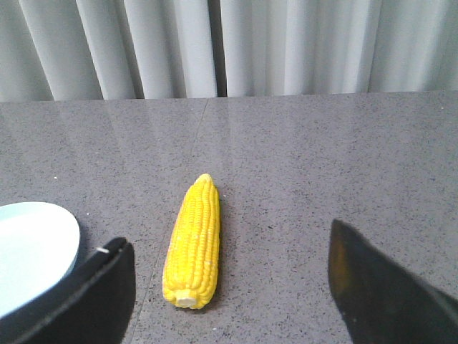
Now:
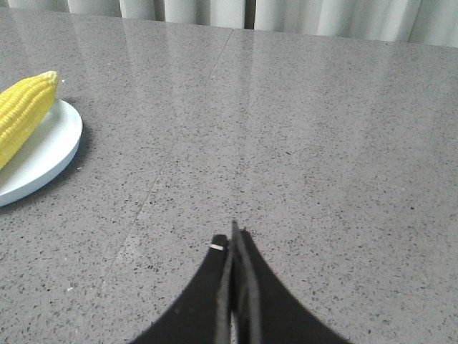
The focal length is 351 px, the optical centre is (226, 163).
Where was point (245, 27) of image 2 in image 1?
[218, 95]
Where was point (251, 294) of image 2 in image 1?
on the gripper
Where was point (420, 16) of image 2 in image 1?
[374, 67]
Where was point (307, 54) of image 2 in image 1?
[277, 117]
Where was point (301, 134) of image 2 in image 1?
[280, 205]
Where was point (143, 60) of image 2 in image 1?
[128, 144]
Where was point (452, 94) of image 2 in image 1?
[412, 143]
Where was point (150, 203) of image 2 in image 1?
[149, 300]
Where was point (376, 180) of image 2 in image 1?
hidden
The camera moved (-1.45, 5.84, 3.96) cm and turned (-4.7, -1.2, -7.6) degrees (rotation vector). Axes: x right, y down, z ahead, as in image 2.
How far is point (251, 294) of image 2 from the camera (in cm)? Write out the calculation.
Match in image 1: it moves with the camera, so can't triangulate
Depth: about 7.8 cm
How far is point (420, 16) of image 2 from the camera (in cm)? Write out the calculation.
Match in image 1: (374, 67)
Lens distortion: small
With the camera's turn undone = (374, 67) rotated by (4.7, 1.2, 7.6) degrees = (400, 56)
Shift in y = 56 - 16 = 40 px
Pixels from centre = 56 - 163 = -107 px
Depth = (focal length * move down - pixels from centre * move ahead) / shift = (351 * 5.84 - (-107) * 3.96) / 40 = (2049.84 - (-423.72)) / 40 = 2473.56 / 40 = 61.8 cm
